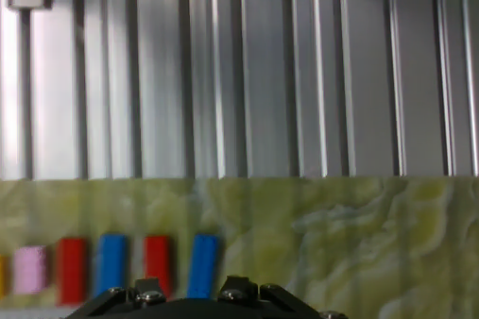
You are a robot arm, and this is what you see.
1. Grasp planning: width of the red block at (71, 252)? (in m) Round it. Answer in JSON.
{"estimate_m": 0.02}
